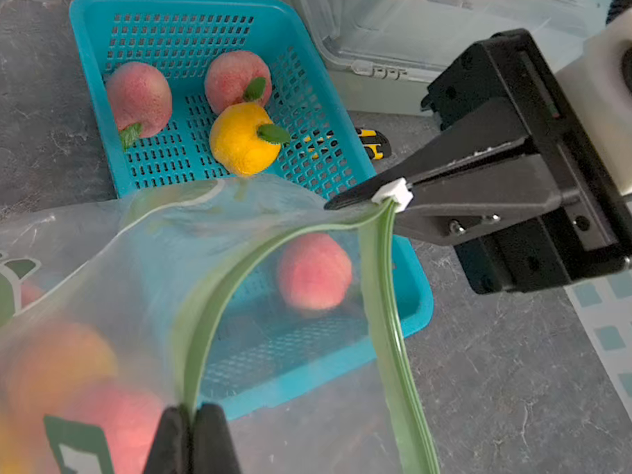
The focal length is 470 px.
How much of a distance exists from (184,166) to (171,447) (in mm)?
427

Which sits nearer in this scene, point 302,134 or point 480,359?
point 302,134

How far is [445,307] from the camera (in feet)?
2.093

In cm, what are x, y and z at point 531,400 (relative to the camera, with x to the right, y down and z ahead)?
(23.6, 17.3, 66.3)

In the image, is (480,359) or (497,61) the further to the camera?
(480,359)

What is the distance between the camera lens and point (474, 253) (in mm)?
249

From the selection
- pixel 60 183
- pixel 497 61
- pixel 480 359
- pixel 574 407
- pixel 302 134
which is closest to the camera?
pixel 497 61

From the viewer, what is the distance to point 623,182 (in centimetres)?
21.3

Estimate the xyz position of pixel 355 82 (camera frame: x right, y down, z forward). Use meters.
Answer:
(0.044, -0.176, 0.577)

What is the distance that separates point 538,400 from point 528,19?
1.401 ft

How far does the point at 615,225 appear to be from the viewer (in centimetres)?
21.6

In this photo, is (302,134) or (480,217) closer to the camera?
(480,217)

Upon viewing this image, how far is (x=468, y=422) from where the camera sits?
0.591 meters

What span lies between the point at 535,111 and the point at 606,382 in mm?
658

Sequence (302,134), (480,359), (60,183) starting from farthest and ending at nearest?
1. (480,359)
2. (302,134)
3. (60,183)

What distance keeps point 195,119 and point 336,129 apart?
15.6 centimetres

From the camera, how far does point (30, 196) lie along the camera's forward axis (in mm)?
372

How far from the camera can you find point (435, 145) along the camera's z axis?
0.203 m

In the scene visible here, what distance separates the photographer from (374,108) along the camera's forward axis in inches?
26.45

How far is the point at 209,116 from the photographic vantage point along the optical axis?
52.5 cm

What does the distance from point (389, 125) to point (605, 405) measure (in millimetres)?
426

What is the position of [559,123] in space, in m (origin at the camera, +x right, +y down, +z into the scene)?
(0.093, -0.044, 0.214)

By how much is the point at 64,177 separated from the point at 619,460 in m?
0.724
